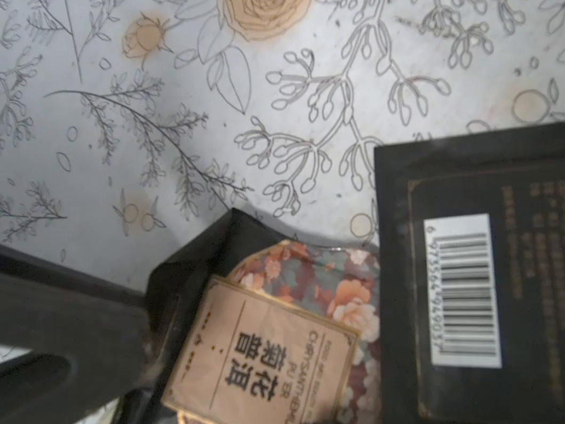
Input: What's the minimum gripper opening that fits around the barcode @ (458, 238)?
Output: about 0.6 inches
